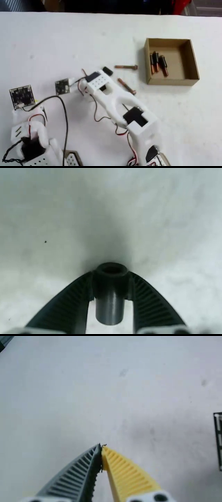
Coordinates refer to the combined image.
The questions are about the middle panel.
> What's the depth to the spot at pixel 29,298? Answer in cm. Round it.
11cm
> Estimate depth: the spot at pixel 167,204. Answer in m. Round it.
0.10m
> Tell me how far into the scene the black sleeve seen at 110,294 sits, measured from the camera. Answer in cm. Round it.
10cm
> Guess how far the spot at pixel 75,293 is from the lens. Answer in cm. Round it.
10cm
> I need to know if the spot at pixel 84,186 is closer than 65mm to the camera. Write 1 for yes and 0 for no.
0
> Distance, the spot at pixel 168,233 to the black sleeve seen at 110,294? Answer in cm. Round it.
5cm
